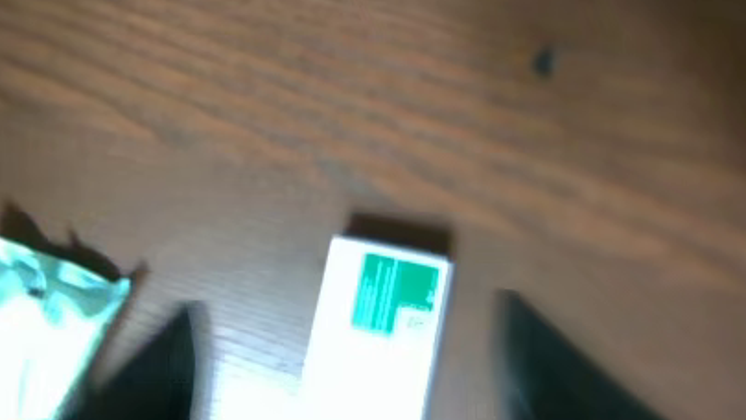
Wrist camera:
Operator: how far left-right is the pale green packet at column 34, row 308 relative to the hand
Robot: Probably 139mm to the left.
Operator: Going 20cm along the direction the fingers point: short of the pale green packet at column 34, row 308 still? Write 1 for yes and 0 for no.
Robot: 0
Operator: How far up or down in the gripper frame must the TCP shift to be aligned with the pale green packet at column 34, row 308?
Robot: Shift 116mm down.
